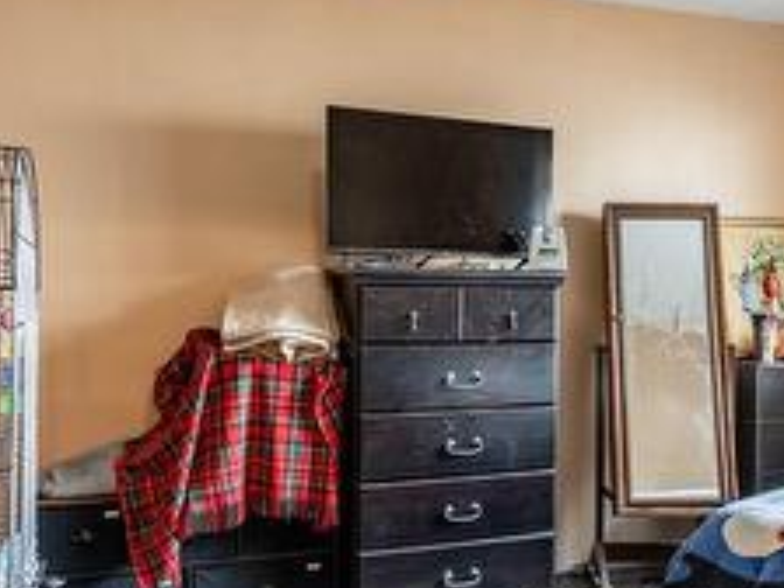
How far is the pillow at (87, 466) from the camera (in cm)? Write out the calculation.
Edge pixels: (42, 496), (123, 442)
Real size ≈ 32.6 cm
Size in the image = sqrt((123 - 42)^2 + (496 - 442)^2) = 97 px
Focal length ≈ 830 px
Depth = focal length * real size / size in the image = 830 * 32.6 / 97 = 278.9 cm
